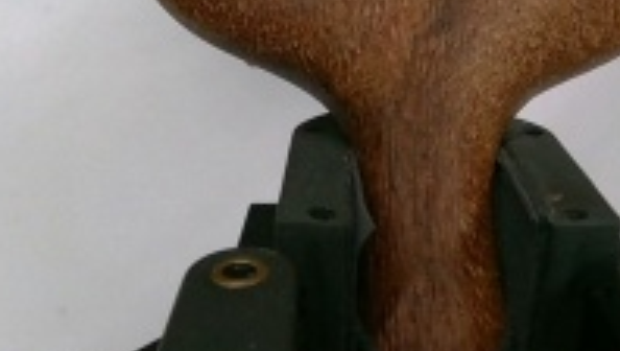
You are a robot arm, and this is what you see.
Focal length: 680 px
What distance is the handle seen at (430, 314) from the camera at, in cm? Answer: 8.7 centimetres
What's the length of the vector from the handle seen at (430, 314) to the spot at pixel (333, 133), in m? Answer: 0.033 metres
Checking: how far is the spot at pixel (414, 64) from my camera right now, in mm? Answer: 96 millimetres
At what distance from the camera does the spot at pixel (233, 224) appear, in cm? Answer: 25.5 centimetres
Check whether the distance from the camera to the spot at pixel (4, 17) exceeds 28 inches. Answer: nope
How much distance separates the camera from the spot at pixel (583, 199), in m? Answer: 0.082 metres
